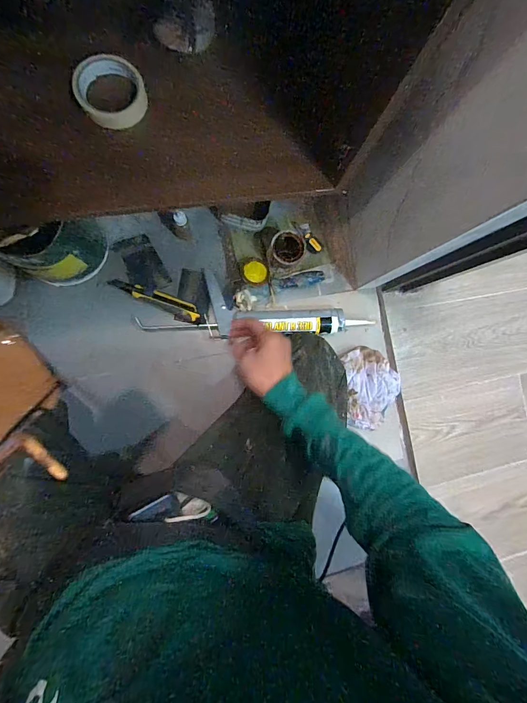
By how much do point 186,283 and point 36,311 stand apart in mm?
285

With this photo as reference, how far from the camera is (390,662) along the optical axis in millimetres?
366

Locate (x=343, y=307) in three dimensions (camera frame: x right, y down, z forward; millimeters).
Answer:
(186, -104, 796)

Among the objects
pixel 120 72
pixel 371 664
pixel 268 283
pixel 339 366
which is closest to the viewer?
pixel 371 664

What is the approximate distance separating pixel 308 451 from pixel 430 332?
515 mm

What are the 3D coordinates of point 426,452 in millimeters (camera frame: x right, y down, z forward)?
(378, 229, 800)

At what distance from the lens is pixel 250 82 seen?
57.3 centimetres

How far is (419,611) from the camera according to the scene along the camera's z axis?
1.204 feet

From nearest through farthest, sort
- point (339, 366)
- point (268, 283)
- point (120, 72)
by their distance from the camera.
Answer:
point (120, 72) → point (339, 366) → point (268, 283)

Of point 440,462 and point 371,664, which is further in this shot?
point 440,462

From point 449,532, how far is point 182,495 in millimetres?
324

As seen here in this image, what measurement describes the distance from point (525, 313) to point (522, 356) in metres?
0.11

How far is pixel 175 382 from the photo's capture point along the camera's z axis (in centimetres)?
75.0

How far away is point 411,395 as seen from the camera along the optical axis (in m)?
0.79

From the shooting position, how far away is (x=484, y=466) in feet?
2.64

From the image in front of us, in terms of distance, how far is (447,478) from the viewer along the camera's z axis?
2.632 feet

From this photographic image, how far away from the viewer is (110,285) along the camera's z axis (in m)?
0.75

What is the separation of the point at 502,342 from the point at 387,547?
0.66m

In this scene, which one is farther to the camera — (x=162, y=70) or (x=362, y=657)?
(x=162, y=70)

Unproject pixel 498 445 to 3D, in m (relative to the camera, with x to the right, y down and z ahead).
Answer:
(0.554, 0.220, 0.805)

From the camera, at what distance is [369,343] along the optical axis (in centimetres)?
80.2

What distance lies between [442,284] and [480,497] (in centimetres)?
50.3

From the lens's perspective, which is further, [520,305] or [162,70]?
[520,305]
